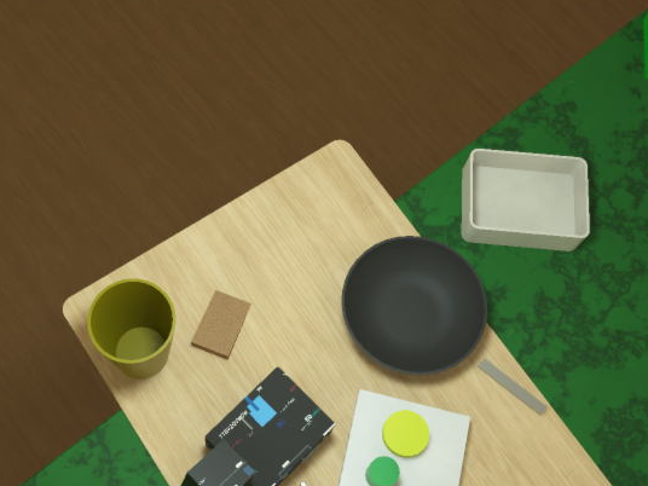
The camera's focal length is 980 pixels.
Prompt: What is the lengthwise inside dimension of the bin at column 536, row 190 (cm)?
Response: 12

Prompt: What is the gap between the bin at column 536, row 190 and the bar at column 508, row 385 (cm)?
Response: 13

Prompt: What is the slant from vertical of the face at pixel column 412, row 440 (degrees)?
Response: 90

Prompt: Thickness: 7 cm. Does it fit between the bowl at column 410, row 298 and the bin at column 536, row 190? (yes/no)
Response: No.

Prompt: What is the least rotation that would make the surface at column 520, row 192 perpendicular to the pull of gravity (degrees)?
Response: 0

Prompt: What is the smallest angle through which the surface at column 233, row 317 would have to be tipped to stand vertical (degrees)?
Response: 77

